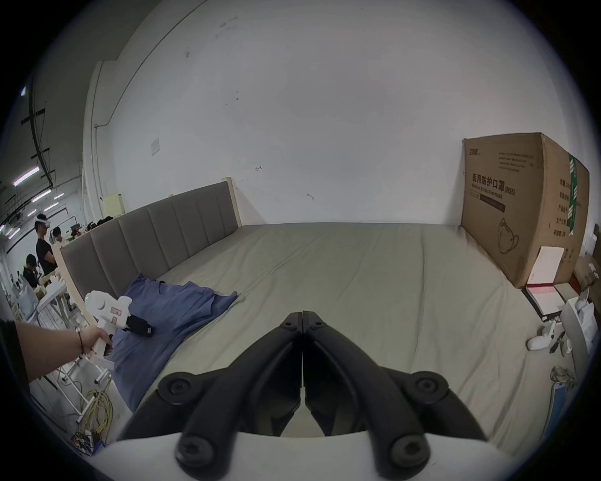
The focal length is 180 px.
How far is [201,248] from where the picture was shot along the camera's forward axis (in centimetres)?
98.7

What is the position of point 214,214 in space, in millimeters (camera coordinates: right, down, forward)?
(-567, -171, 1075)

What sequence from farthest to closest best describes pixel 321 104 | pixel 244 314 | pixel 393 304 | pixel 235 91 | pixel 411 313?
pixel 235 91 → pixel 321 104 → pixel 244 314 → pixel 393 304 → pixel 411 313

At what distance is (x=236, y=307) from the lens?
473mm

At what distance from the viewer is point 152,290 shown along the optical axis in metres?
0.565

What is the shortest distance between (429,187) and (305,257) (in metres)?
0.780

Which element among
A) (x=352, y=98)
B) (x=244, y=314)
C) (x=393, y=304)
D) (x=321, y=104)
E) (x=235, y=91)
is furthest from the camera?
(x=235, y=91)

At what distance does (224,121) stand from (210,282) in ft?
3.713

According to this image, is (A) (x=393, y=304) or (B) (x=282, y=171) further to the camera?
(B) (x=282, y=171)

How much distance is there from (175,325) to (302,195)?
0.944 meters

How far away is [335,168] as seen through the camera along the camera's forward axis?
0.942m

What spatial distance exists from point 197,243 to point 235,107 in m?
0.964

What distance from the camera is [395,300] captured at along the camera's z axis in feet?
1.334

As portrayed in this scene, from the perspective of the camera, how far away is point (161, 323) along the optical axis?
402mm

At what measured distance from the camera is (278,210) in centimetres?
118.6

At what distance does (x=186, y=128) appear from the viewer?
1.164 meters

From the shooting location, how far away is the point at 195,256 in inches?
35.21

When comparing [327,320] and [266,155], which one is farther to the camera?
[266,155]

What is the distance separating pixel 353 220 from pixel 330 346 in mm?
1016

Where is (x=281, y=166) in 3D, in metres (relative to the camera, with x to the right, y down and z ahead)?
(-0.118, -0.463, 1.049)

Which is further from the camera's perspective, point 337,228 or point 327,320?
point 337,228

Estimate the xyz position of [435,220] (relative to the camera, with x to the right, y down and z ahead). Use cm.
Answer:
(78.2, -11.4, 83.3)

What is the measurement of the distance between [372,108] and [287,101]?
1.628 feet
